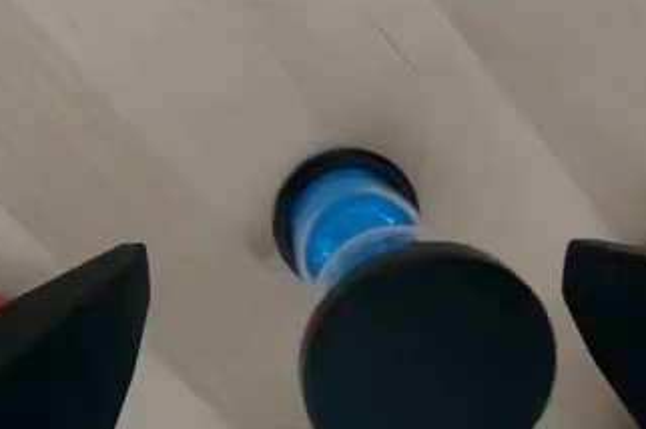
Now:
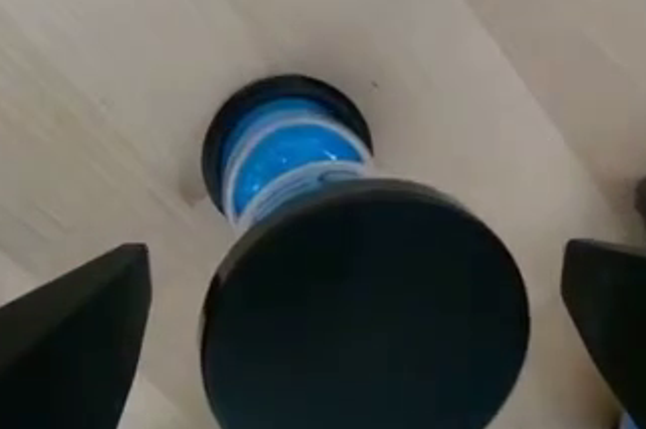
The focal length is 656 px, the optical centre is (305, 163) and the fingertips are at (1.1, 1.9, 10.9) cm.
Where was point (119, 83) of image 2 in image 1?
[203, 157]
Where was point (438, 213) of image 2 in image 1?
[479, 267]
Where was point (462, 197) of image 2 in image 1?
[501, 255]
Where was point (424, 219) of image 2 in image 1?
[467, 273]
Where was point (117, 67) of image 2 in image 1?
[202, 144]
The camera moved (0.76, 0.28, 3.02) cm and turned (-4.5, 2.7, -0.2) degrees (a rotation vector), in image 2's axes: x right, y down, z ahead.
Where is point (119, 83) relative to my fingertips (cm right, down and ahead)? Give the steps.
Same point in image 1: (203, 157)
Lens distortion: small
Corrected for the turn = (203, 157) rotated by (4.5, -2.7, 0.2) degrees = (171, 105)
Parallax in x = 171 − 119 = 52 px
Pixels from centre = 171 − 305 = -134 px
Depth = (focal length × move right − pixels from centre × move ahead) ÷ parallax = (656 × 0.76 − (-134) × 3.02) ÷ 52 = (498.56 − (-404.68)) ÷ 52 = 903.24 ÷ 52 = 17.4 cm
Right of the camera = (x − centre x) × depth ÷ focal length = (119 − 305) × 17.4 ÷ 656 = -4.9 cm
Down from the camera = (y − centre y) × depth ÷ focal length = (83 − 163) × 17.4 ÷ 656 = -2.1 cm
From the fingertips = (right, down, depth) − fingertips = (-4.9, -2.1, 17.4) − (1.1, 1.9, 10.9) = (-6.0, -4.0, 6.5) cm
Is that point where the fingertips would close? no
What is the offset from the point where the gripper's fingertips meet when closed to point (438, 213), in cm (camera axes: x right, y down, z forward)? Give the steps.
Same point in image 1: (479, 267)
Lens distortion: small
Corrected for the turn = (479, 267) rotated by (4.5, -2.7, 0.2) degrees = (445, 214)
Parallax in x = 445 − 438 = 7 px, too small to triangulate
Estimated depth ≈ 9.2 cm
Right of the camera = (x − centre x) × depth ÷ focal length = (438 − 305) × 9.2 ÷ 656 = 1.9 cm
Down from the camera = (y − centre y) × depth ÷ focal length = (213 − 163) × 9.2 ÷ 656 = 0.7 cm
From the fingertips = (right, down, depth) − fingertips = (1.9, 0.7, 9.2) − (1.1, 1.9, 10.9) = (0.8, -1.2, -1.7) cm
Is that point where the fingertips would close? maybe
